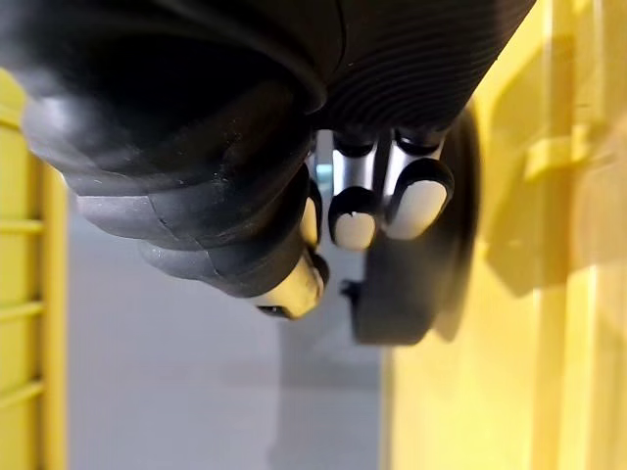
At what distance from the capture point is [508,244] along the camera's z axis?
0.133 m

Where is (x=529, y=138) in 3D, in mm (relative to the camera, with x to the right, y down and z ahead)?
(91, -44, 120)

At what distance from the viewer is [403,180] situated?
0.109 meters

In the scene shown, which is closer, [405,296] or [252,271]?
[252,271]

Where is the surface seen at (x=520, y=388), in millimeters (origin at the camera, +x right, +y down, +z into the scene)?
(63, 42, 87)

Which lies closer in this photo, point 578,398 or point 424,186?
point 578,398

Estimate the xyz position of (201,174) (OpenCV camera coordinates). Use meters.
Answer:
(-0.018, -0.012, 0.051)

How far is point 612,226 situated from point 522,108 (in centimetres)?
6.3

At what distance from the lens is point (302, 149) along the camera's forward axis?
6.5 cm

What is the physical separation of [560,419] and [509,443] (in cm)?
4.8

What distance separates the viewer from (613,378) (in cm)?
6.3

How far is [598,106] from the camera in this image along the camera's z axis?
94 millimetres

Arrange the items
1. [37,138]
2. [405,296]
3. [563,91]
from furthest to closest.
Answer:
[405,296] > [563,91] > [37,138]

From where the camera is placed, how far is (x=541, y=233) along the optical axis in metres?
0.113

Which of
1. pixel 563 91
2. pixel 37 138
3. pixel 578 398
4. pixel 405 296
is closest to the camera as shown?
pixel 37 138

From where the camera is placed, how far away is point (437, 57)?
6.2 cm

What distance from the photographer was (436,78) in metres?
0.069

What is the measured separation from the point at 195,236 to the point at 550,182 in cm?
12.5

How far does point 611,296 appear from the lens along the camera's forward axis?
64mm

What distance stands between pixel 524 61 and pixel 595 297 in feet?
0.361

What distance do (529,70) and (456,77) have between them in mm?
86

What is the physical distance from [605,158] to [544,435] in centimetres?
9.8

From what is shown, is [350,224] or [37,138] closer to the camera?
[37,138]
